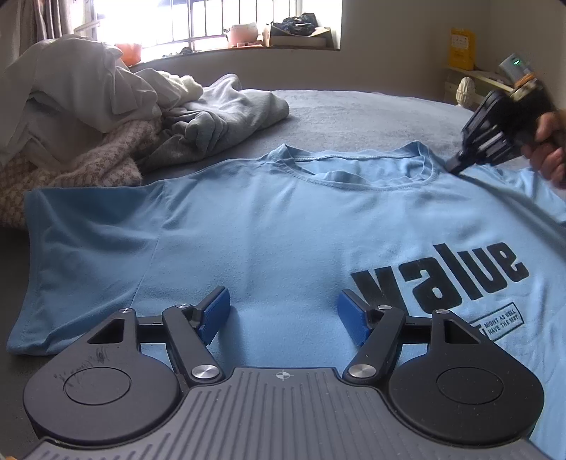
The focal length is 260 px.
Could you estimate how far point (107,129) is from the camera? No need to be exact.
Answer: approximately 287 mm
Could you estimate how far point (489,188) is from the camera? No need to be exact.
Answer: approximately 285 mm
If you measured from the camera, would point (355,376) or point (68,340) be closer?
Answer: point (355,376)
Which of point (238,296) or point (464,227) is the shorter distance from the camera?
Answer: point (238,296)
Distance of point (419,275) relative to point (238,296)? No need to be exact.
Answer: approximately 127 mm
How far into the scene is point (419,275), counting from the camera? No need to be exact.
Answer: approximately 171 mm
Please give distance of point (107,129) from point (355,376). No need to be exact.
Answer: approximately 392 mm
